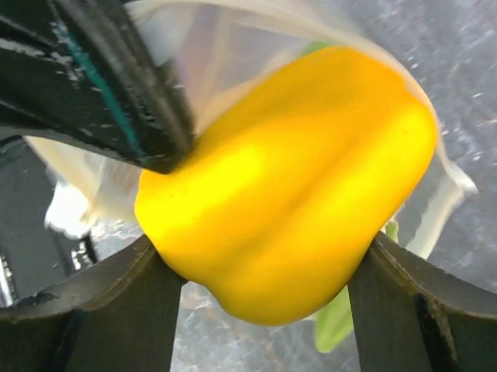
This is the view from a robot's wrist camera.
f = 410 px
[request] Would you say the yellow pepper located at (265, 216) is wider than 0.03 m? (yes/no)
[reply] yes
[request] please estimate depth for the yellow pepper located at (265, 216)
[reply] ~10.1 cm
